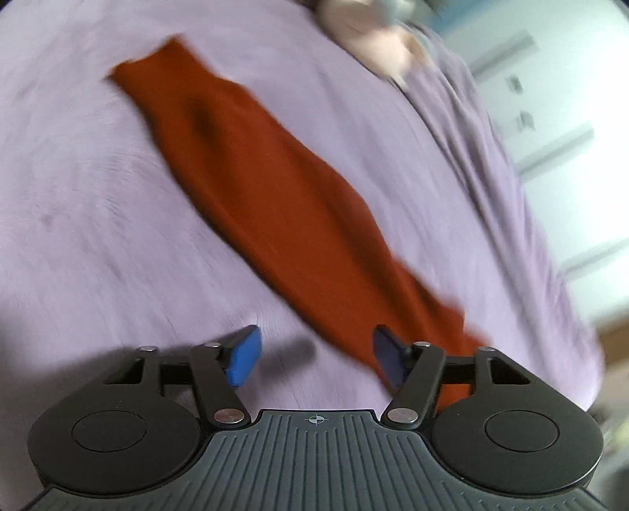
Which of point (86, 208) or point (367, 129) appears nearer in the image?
point (86, 208)

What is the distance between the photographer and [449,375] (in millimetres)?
90

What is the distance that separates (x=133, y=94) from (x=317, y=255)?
16.4cm

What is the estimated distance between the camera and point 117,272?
0.111 metres

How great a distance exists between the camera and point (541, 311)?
2.023ft

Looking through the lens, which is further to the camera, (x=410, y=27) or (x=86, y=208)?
(x=410, y=27)

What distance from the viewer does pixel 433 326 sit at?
246 millimetres

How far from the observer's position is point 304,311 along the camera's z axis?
17.0 cm

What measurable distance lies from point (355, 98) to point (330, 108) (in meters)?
0.098

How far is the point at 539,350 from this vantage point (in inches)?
24.43

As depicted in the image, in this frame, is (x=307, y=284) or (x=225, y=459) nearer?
(x=225, y=459)

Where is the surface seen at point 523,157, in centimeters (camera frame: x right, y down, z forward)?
(147.3, -73.8, 161.5)

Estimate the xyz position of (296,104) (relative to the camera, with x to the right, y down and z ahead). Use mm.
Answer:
(-20, -155, 263)

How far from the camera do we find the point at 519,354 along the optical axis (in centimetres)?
50.7

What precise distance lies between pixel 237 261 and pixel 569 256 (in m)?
2.339

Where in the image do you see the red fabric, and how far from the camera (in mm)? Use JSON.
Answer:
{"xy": [275, 204], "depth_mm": 180}

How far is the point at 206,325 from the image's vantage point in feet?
0.432

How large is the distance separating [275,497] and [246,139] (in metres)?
0.188
